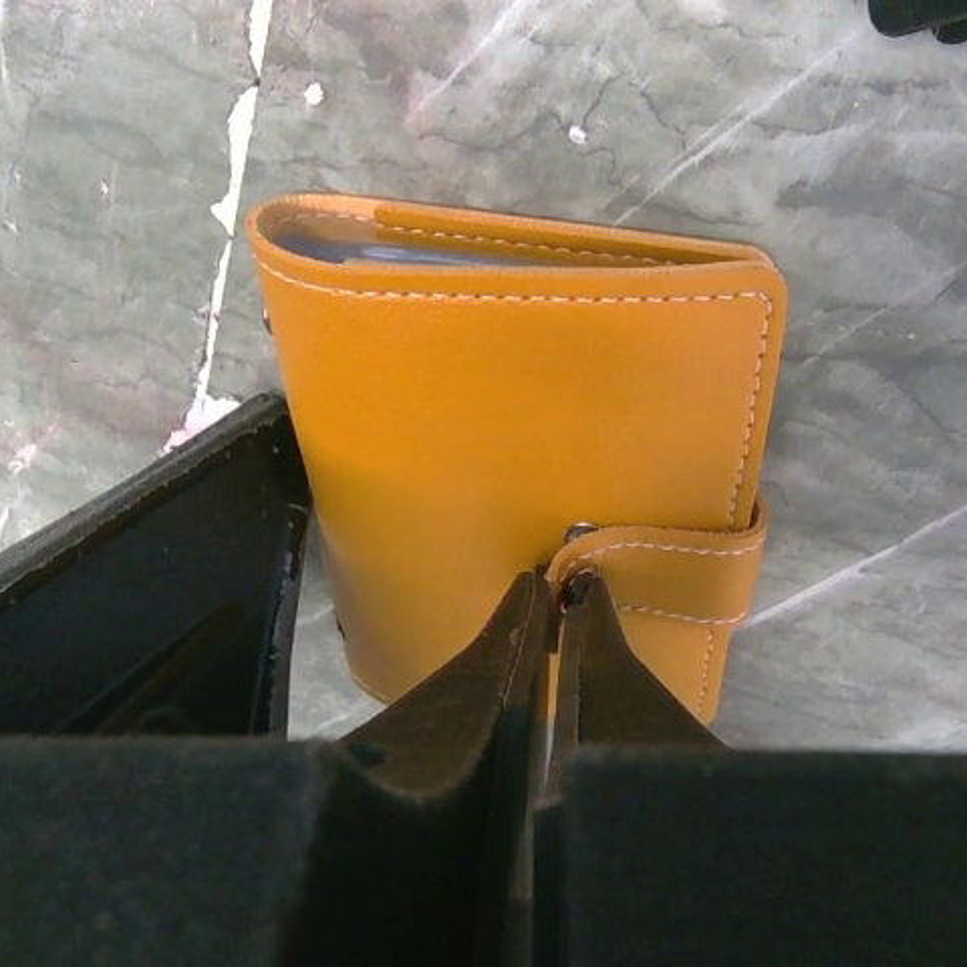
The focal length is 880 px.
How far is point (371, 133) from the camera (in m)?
0.121
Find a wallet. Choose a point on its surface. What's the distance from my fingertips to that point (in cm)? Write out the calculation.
Where the fingertips would meet: pixel (560, 589), depth ≈ 14.9 cm
Wallet: pixel (526, 357), depth ≈ 12.4 cm
Ahead = object depth - fingertip depth = 12.4 - 14.9 = -2.5 cm
Right of the fingertips ≈ -0.4 cm
Down from the fingertips ≈ -3.6 cm
Straight-line distance = √(ahead² + right² + down²) = √((-2.5)² + (-0.4)² + (-3.6)²) = 4.4 cm
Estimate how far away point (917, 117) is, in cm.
11.0
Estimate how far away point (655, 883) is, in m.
0.030
